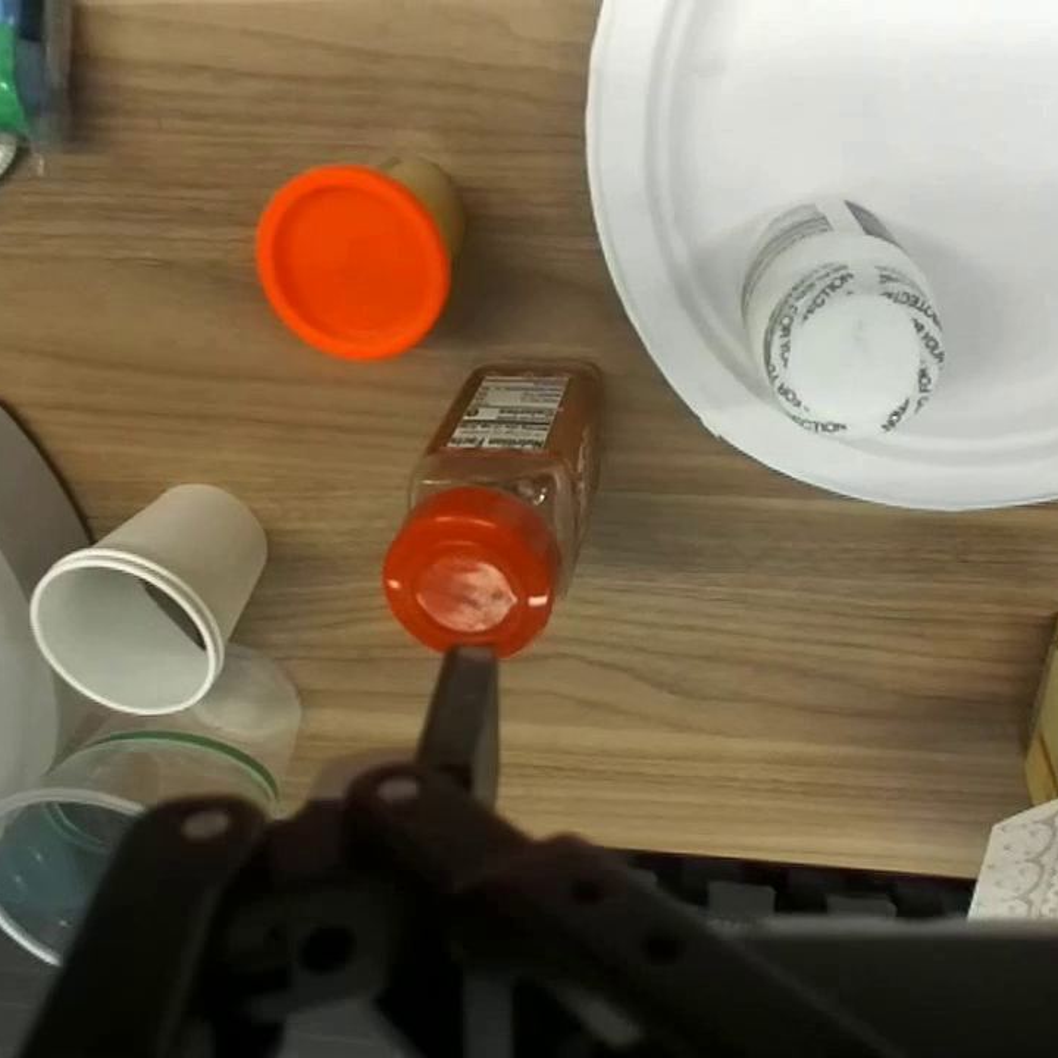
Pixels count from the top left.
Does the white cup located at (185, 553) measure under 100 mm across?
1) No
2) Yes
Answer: 2)
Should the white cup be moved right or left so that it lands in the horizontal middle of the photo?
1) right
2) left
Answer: 1)
